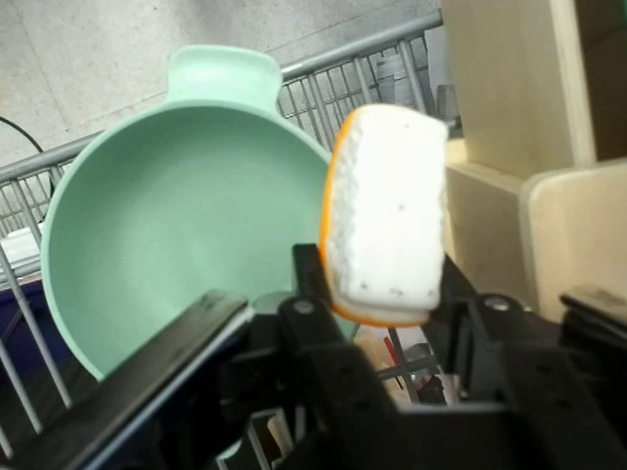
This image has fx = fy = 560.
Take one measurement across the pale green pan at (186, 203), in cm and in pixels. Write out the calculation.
True size ≈ 10.4 cm
Edge pixels: (42, 260), (308, 135)
Size in pixels = √((308 - 42)² + (260 - 135)²) = 294 px
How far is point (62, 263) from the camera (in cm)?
20.8
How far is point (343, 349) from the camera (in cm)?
10.5
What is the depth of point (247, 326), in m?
0.119
